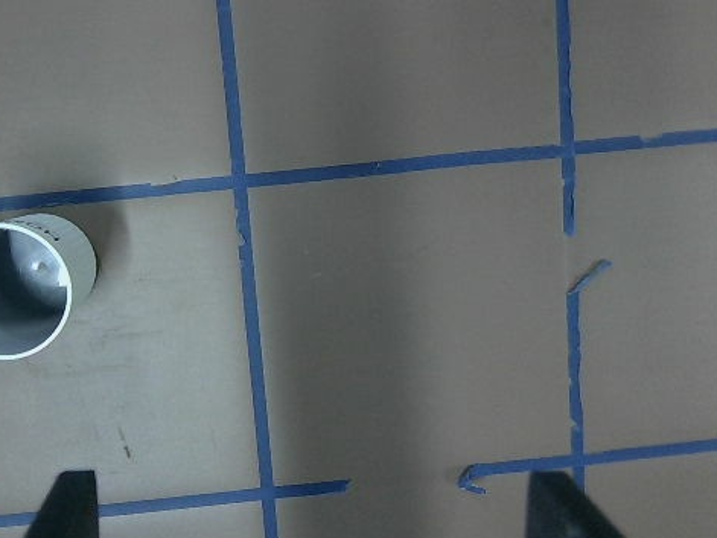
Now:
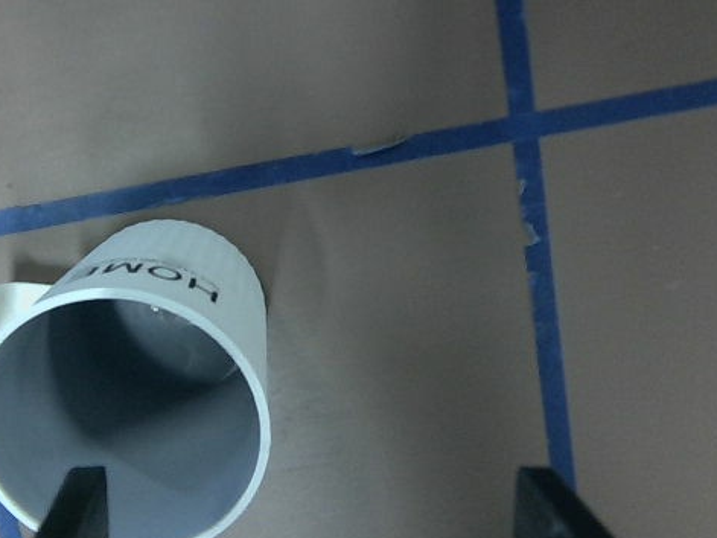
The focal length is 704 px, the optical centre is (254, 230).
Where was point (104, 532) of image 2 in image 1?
on the gripper
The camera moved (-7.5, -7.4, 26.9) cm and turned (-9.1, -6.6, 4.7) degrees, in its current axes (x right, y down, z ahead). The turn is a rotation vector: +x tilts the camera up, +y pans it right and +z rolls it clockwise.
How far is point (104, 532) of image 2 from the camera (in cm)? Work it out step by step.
In image 1: it moves with the camera, so can't triangulate
Depth ≈ 14.3 cm
